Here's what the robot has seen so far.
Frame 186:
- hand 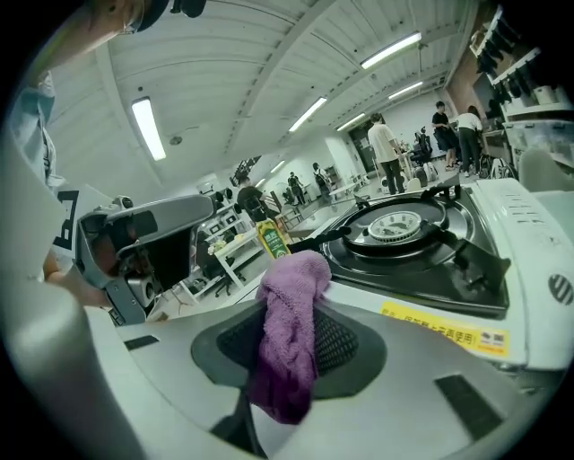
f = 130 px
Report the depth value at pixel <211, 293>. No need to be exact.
8 feet

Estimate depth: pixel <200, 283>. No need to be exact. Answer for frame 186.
8 feet

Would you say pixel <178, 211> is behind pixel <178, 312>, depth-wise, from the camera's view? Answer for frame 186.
nope

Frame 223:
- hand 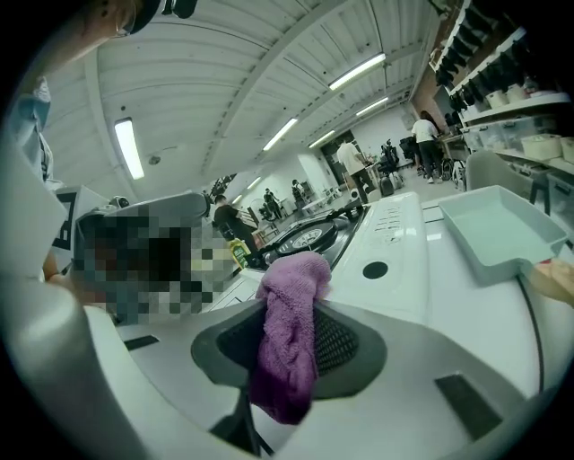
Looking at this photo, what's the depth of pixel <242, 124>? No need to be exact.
8 feet

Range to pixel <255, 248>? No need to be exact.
7 feet

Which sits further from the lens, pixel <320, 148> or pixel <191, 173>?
pixel <320, 148>

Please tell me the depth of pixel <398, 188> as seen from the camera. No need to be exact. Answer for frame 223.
9 feet

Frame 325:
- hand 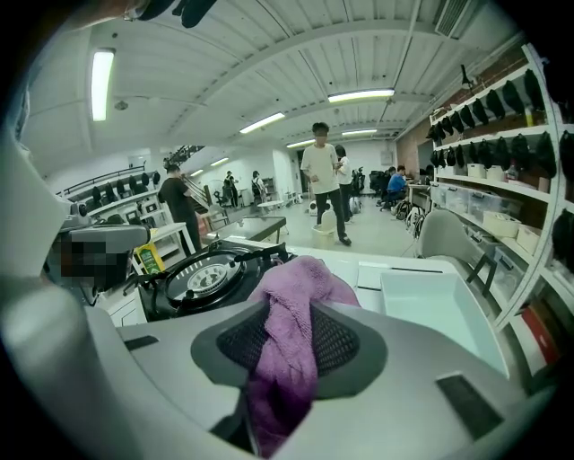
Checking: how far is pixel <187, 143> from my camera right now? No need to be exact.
9 feet

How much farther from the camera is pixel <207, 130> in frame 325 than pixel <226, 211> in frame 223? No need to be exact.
3 feet

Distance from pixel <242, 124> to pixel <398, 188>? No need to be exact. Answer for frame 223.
13 feet

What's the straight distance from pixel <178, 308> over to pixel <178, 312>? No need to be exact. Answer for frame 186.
1 foot

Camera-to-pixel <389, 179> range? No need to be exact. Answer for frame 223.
9 feet

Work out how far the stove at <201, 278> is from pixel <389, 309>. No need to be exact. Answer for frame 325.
1 foot

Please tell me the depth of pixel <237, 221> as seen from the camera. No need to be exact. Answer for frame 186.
11 feet

